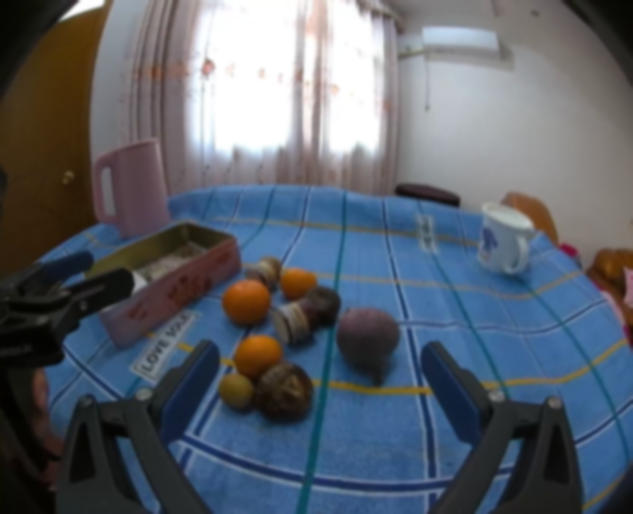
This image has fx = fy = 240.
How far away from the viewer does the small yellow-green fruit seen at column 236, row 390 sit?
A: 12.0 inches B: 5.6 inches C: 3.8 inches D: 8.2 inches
B
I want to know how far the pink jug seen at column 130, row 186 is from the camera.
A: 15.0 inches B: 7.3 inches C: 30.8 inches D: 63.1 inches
A
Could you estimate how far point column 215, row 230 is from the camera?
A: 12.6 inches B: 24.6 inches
A
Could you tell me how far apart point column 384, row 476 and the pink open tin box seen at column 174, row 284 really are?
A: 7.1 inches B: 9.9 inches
B
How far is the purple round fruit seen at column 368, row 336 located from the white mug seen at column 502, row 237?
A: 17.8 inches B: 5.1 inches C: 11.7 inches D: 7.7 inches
C
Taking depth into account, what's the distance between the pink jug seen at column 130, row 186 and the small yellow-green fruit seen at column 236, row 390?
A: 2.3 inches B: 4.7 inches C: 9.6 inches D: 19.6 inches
D
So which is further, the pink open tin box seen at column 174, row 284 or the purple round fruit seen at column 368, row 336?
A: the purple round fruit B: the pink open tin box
B
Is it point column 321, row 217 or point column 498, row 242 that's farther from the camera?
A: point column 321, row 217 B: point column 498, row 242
A
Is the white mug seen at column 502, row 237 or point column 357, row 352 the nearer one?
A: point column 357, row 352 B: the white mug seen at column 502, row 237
A
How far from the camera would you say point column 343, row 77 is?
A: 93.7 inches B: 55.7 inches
B
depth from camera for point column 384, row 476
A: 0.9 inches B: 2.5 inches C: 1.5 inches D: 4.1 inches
D
